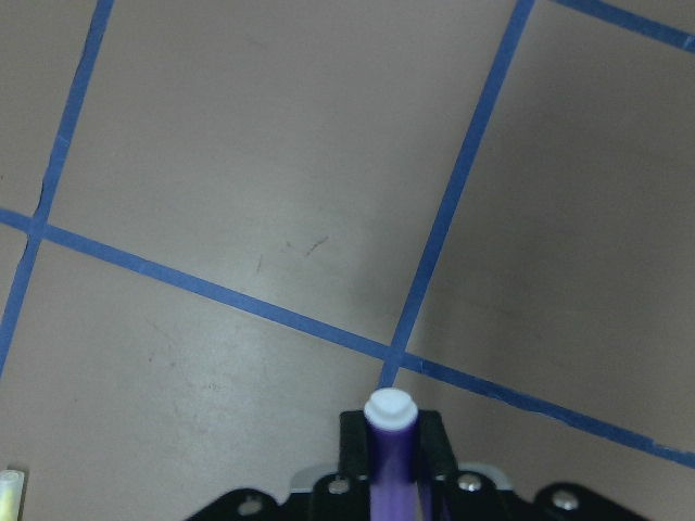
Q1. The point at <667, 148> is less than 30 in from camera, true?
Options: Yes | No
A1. Yes

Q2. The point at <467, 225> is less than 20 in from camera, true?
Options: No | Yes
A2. Yes

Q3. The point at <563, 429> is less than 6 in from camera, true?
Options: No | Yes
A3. No

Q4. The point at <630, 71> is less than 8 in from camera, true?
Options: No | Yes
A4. No

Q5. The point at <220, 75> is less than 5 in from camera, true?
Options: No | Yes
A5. No

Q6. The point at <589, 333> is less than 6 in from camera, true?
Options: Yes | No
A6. No

